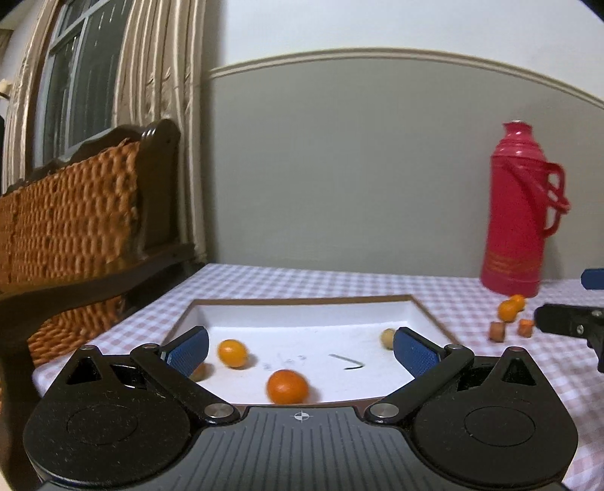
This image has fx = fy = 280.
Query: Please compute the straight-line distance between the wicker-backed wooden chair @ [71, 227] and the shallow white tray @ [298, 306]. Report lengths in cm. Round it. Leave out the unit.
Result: 73
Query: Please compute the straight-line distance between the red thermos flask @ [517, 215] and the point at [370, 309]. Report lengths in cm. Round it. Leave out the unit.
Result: 36
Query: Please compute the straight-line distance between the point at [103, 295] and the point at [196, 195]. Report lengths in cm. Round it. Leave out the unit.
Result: 38
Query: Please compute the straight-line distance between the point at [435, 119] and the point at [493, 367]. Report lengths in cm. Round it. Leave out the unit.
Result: 65
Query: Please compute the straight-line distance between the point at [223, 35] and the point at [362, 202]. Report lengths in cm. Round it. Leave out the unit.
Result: 66
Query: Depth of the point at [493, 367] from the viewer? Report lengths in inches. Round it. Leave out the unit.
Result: 3
